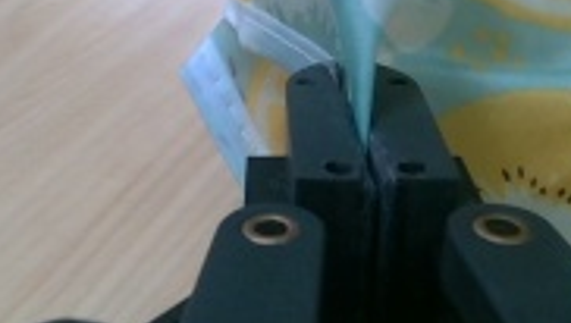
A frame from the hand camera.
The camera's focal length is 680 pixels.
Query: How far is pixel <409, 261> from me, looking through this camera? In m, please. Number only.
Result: 0.083
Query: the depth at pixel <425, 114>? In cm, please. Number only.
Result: 9.3
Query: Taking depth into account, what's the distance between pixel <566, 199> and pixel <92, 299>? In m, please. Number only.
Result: 0.177
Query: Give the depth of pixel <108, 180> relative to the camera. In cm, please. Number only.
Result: 27.9
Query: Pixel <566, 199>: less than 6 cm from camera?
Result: No.
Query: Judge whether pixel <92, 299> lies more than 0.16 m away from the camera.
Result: Yes.
